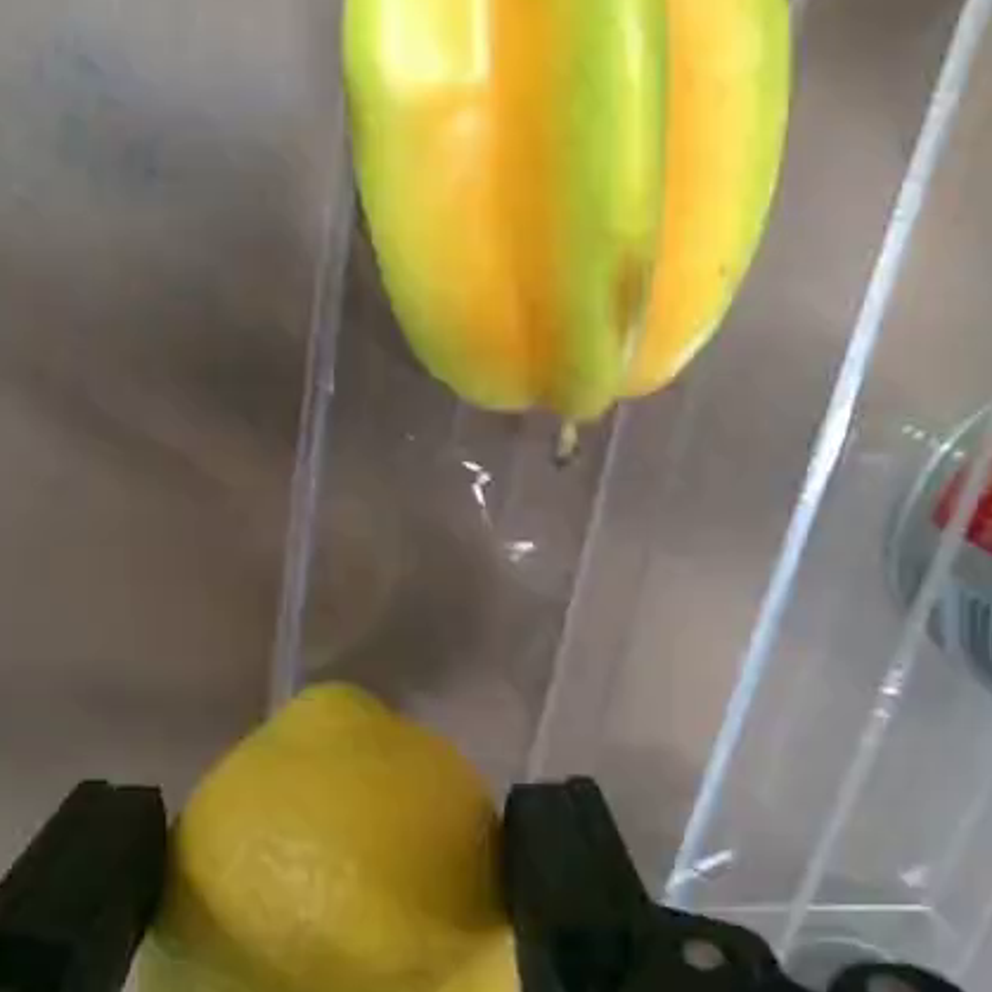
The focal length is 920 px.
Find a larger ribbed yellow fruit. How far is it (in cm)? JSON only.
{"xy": [569, 155], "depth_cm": 12.9}
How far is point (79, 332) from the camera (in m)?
0.189
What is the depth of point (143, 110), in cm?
17.4
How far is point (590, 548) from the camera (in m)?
0.227
